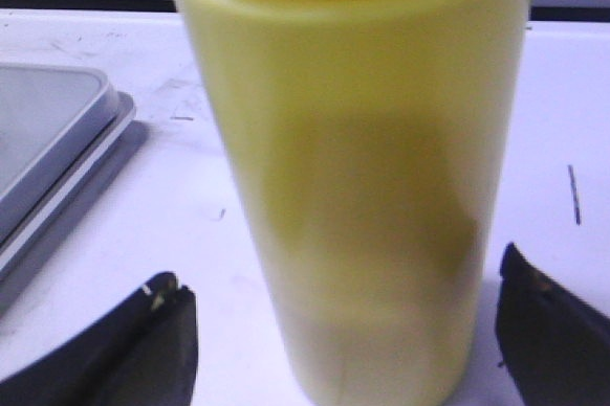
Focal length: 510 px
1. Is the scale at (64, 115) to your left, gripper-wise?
Yes
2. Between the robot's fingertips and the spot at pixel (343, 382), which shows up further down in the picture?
The spot at pixel (343, 382)
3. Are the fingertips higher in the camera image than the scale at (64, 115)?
No
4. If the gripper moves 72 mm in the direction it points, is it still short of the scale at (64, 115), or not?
Yes
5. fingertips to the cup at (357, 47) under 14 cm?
Yes
